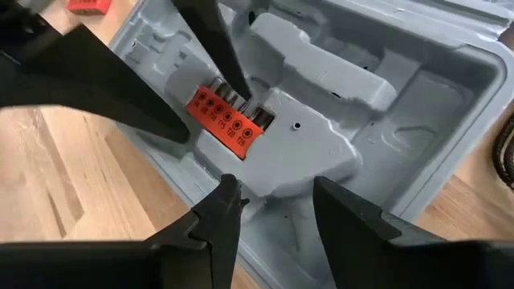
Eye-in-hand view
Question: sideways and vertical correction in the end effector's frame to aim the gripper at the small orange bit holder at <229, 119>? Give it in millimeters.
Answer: 25 to the left / 21 up

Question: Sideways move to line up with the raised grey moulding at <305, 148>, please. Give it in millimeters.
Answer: 11 to the right

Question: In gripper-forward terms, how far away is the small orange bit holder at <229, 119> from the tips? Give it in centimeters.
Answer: 3.7

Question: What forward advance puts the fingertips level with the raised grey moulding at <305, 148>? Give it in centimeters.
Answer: 1.2

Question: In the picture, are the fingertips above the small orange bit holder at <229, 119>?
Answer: no

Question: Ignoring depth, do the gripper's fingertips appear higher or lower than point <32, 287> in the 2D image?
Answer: higher

